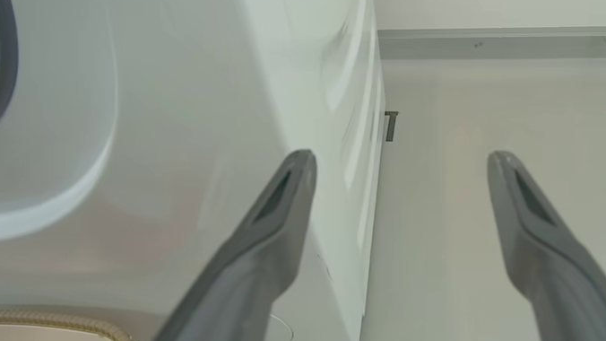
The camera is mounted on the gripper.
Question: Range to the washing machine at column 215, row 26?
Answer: About 20.3 centimeters.

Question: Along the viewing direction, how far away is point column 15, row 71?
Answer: About 27.0 centimeters.

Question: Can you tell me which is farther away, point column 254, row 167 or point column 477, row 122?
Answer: Point column 477, row 122.

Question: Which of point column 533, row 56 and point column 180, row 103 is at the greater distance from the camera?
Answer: Point column 533, row 56.

